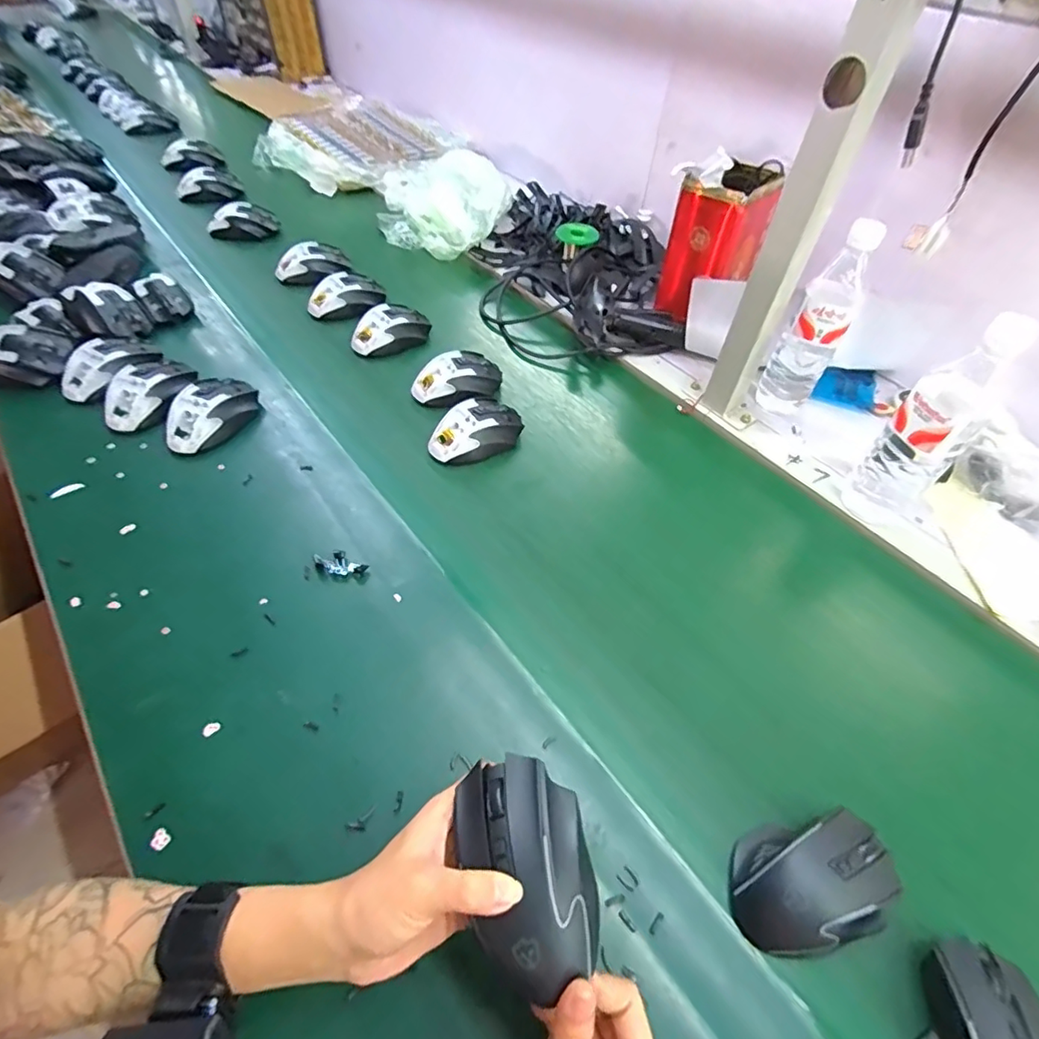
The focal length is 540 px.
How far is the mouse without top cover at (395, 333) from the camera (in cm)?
76.6
